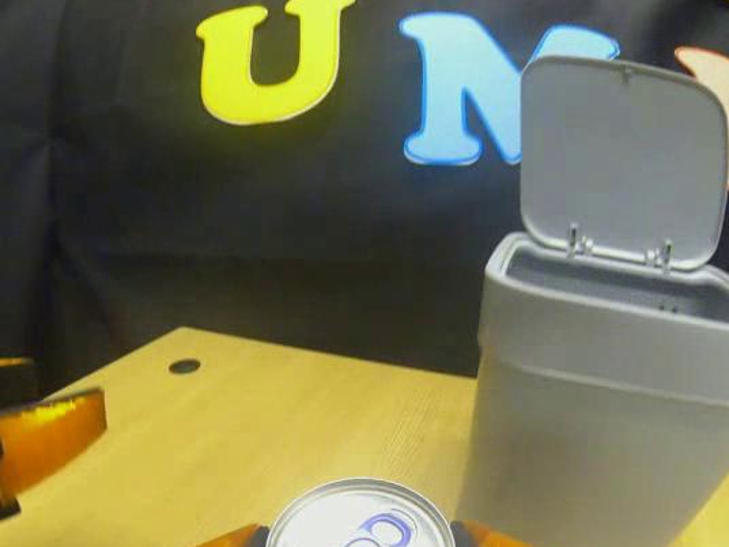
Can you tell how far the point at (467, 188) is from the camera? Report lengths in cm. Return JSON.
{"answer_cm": 61}
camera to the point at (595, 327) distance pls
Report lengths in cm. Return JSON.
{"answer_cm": 19}
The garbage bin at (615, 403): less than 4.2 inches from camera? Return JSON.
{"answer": false}
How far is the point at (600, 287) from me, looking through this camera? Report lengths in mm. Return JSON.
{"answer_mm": 348}
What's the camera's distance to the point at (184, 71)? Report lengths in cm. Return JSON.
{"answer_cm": 66}
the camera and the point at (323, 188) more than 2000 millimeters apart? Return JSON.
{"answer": false}
